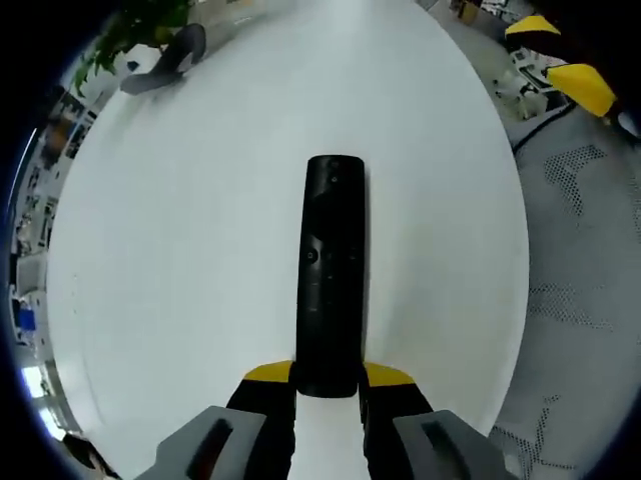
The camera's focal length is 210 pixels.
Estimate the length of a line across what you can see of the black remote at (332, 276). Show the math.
Physical size ≈ 3.6 cm
Edges: (298, 274), (364, 278)
Size in pixels = √((364 − 298)² + (278 − 274)²) = 66 px
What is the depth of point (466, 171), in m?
0.140
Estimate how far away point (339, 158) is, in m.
0.120
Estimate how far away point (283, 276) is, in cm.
13.6
